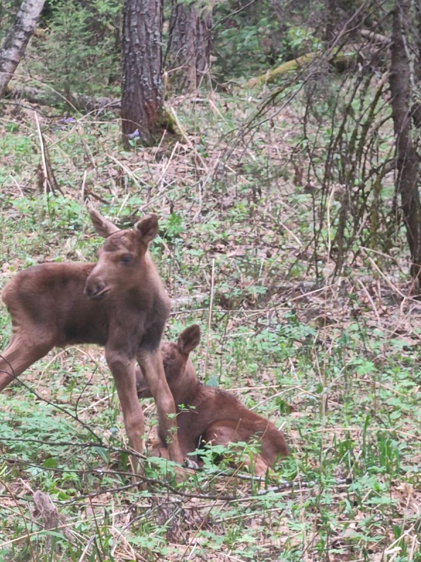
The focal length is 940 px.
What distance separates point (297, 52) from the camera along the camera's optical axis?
1706 centimetres

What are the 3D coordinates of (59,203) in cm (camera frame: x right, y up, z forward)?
(-198, 101, 1231)

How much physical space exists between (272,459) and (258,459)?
15cm

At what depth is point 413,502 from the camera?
20.1 ft

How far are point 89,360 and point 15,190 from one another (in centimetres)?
505

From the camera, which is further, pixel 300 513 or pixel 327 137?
pixel 327 137

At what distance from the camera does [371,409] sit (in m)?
7.64

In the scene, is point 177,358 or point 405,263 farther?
point 405,263

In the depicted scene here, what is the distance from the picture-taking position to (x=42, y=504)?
16.3ft

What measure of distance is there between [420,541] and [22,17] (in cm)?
1306

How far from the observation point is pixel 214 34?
1700 cm

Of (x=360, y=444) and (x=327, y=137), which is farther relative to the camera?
(x=327, y=137)

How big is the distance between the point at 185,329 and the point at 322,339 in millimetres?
2173

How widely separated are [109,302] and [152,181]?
20.3ft

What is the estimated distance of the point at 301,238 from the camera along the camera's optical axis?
11.6 m

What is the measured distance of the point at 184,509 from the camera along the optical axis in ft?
18.9

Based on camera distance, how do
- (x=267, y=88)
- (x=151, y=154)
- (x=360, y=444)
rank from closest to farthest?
1. (x=360, y=444)
2. (x=151, y=154)
3. (x=267, y=88)

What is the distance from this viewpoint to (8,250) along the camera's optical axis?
439 inches

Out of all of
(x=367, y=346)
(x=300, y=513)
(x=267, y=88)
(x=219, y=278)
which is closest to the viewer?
(x=300, y=513)

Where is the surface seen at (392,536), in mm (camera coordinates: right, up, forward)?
(1113, -1558, 5688)

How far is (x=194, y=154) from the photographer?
1378cm

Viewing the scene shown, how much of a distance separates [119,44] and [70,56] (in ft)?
6.67

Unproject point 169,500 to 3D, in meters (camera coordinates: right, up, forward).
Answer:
(-0.26, -1.37, 5.82)
